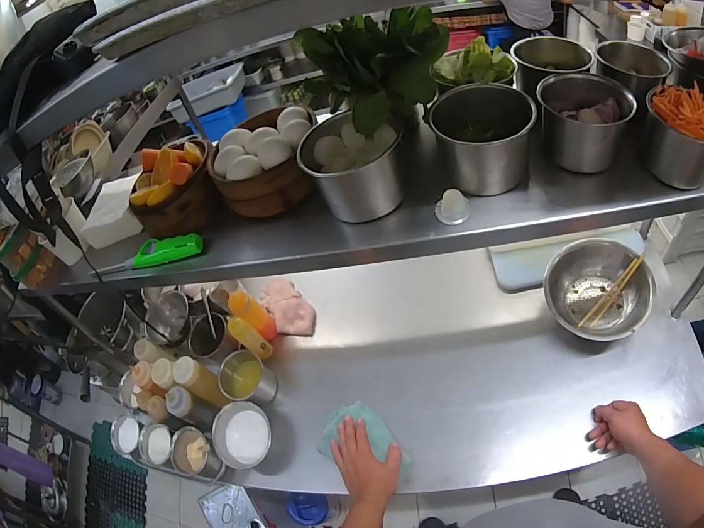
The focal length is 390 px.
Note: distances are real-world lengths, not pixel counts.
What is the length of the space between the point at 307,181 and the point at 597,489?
148.3cm

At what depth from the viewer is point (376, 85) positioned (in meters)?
0.409

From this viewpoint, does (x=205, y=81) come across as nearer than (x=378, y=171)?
No

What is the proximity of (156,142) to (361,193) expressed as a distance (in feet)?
10.901

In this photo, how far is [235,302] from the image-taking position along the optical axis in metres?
0.855

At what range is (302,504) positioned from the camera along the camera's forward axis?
3.958 ft

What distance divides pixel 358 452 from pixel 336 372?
210 mm

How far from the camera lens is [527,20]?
1.783m

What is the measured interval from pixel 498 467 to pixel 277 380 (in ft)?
1.704

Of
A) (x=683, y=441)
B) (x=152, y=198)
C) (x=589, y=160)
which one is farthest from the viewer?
(x=683, y=441)

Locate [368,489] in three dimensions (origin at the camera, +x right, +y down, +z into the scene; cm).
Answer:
(0.6, 41.3, 62.1)

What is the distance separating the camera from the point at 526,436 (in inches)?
25.78

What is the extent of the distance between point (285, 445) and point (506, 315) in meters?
0.585

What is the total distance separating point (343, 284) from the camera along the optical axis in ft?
3.312

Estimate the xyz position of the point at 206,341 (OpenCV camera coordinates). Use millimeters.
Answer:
(-388, 207, 956)

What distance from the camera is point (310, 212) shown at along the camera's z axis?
51.8 centimetres

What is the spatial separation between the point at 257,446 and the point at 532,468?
551 mm

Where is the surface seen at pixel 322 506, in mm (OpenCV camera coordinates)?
(-161, 889, 1221)

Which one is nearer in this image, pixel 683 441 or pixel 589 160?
pixel 589 160

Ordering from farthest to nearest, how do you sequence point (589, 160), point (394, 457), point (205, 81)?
1. point (205, 81)
2. point (394, 457)
3. point (589, 160)

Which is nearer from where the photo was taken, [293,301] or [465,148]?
[465,148]

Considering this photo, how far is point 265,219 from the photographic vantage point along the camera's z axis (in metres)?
0.524

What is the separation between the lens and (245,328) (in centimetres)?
83.5
